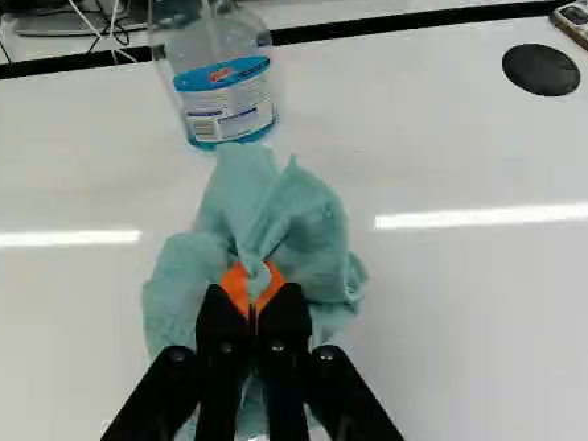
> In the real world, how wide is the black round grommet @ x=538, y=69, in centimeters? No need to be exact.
9 centimeters
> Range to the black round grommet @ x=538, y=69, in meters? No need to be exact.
0.38 meters
